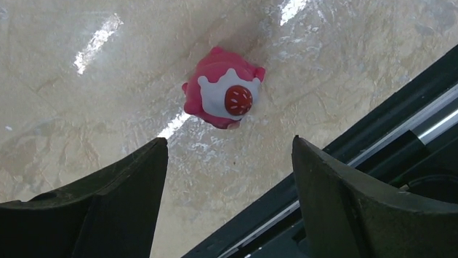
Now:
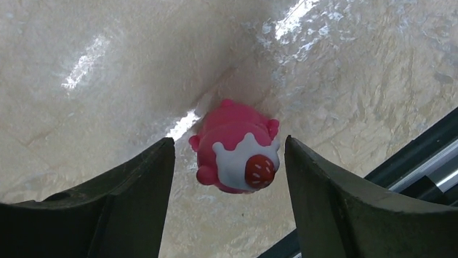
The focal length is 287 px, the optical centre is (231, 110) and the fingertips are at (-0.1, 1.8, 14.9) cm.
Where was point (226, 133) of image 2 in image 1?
[211, 69]
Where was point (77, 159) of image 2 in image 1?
[81, 106]
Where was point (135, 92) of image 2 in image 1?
[133, 41]
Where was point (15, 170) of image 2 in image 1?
[27, 116]
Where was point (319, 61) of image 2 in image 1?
[303, 12]
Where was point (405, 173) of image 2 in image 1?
[391, 129]
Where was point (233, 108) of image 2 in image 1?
[221, 53]
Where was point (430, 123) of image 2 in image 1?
[411, 76]
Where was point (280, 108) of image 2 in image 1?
[267, 59]
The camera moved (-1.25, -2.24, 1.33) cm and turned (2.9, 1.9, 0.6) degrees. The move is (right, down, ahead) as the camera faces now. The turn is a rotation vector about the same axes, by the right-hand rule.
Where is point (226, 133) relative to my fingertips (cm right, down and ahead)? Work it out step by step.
Match in image 1: (211, 69)
Lens distortion: small
Without the rotation = (211, 69) rotated by (-2.9, -1.9, -0.6) degrees = (201, 84)
Shift in y = 84 - 133 = -49 px
Pixels from centre = 84 - 110 = -26 px
Depth = (focal length * move down - pixels from centre * move ahead) / shift = (287 * (-2.24) - (-26) * 1.33) / (-49) = (-642.88 - (-34.58)) / (-49) = -608.3 / (-49) = 12.4 cm
Right of the camera = (x - centre x) * depth / focal length = (226 - 231) * 12.4 / 287 = -0.2 cm
Down from the camera = (y - centre y) * depth / focal length = (133 - 110) * 12.4 / 287 = 1.0 cm
From the fingertips = (right, down, depth) - fingertips = (-0.2, 1.0, 12.4) - (-0.1, 1.8, 14.9) = (-0.1, -0.8, -2.5) cm
If I closed now, would that point be between the fingertips? no
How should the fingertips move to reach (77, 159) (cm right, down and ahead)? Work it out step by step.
Match in image 1: (81, 106)
Lens distortion: small
Without the rotation = (81, 106) rotated by (-2.9, -1.9, -0.6) degrees = (69, 122)
Shift in y = 122 - 159 = -37 px
Pixels from centre = 122 - 110 = 12 px
Depth = (focal length * move down - pixels from centre * move ahead) / shift = (287 * (-2.24) - 12 * 1.33) / (-37) = (-642.88 - 15.96) / (-37) = -658.84 / (-37) = 17.8 cm
Right of the camera ≈ -9.7 cm
Down from the camera ≈ 3.1 cm
From the fingertips = (right, down, depth) - fingertips = (-9.7, 3.1, 17.8) - (-0.1, 1.8, 14.9) = (-9.6, 1.3, 2.9) cm
If I closed now, would that point be between the fingertips? no
